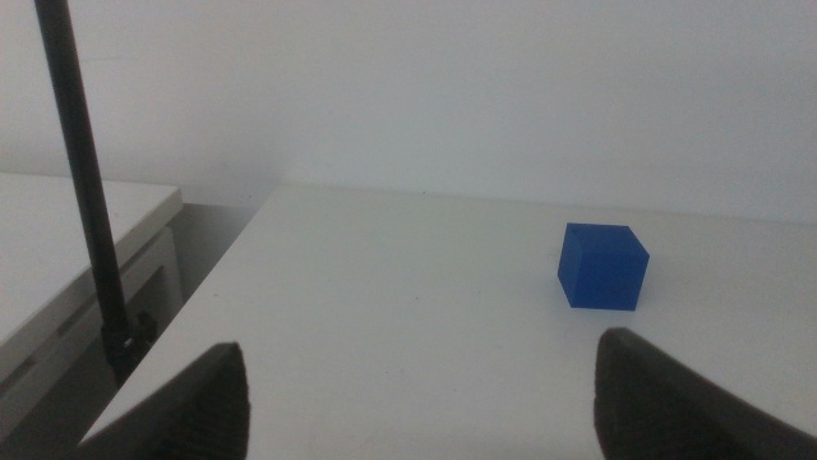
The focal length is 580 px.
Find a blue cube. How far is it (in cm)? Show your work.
Position in the image: (601, 266)
Edges: (559, 264), (646, 269)
Size in pixels = sqrt((646 - 559)^2 + (269 - 264)^2) = 87 px
Actual size: about 7.1 cm
Depth = focal length * actual size / size in pixels = 580 * 7.1 / 87 = 47.3 cm
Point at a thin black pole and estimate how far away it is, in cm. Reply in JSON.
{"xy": [87, 192], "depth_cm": 44.1}
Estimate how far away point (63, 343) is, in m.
0.465
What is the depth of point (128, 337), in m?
0.493
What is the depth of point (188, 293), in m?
0.761
